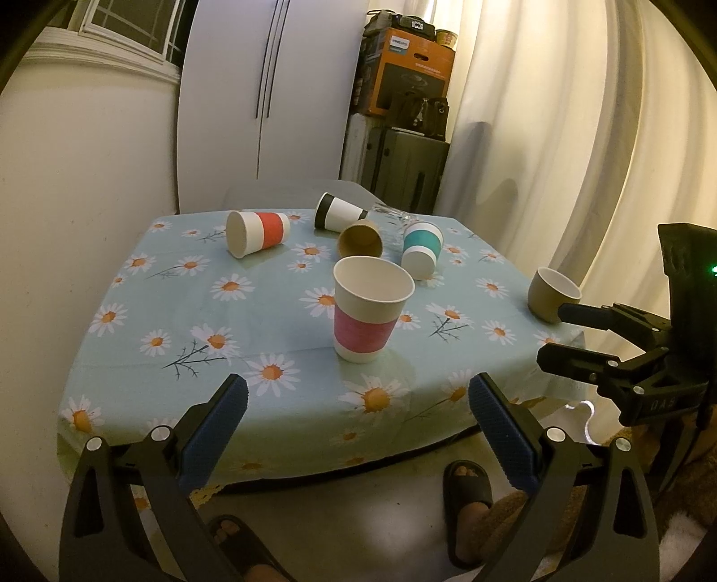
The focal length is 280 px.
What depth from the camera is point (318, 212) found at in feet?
1.607

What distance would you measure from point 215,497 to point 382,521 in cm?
36.3

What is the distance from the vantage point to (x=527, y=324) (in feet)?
1.277

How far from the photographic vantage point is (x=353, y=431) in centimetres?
25.4

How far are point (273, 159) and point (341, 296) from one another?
1494 mm

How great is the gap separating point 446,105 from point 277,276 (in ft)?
4.303

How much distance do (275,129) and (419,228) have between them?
131.7 cm

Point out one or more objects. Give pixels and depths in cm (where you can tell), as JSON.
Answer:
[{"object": "white cupboard", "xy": [268, 98], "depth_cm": 116.0}, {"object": "daisy tablecloth", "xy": [179, 313], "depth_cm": 28.6}, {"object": "clear glass", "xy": [395, 220]}, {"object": "pink-banded paper cup", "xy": [369, 308], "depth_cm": 22.8}, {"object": "olive mug", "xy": [552, 295], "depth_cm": 37.0}]

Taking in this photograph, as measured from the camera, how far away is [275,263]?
1.344ft

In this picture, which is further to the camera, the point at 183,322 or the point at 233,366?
the point at 183,322

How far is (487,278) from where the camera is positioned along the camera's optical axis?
19.40 inches

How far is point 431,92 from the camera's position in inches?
44.86

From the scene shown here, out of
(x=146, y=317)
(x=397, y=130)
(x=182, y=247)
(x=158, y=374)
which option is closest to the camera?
(x=158, y=374)

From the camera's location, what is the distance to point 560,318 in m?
0.208

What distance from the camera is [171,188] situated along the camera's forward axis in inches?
48.30

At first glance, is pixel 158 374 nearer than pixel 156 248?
Yes

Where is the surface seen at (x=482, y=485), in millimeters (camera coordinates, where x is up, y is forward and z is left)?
(-421, 480, -277)

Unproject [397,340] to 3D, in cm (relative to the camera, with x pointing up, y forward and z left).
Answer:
(-4.7, 31.9, -4.3)
